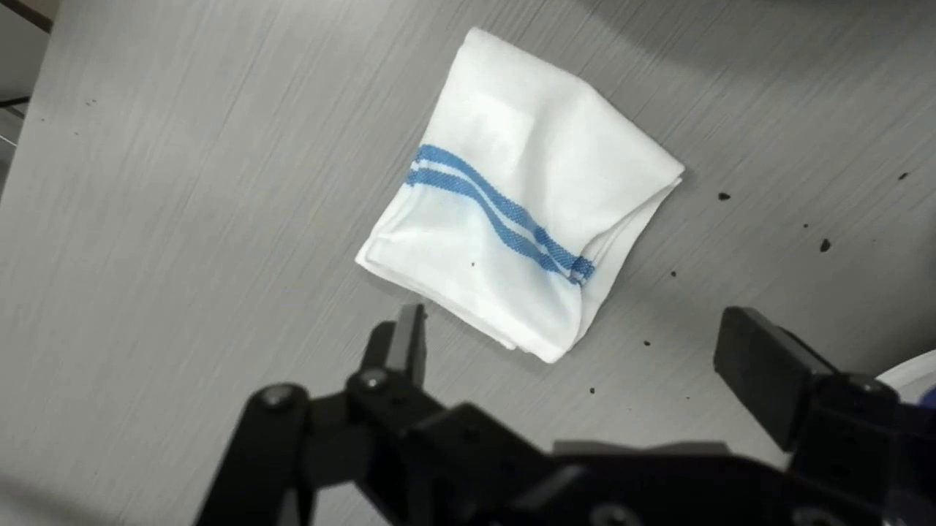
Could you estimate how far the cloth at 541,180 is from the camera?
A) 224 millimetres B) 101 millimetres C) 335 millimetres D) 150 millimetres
C
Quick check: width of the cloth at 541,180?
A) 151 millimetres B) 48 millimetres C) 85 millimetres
A
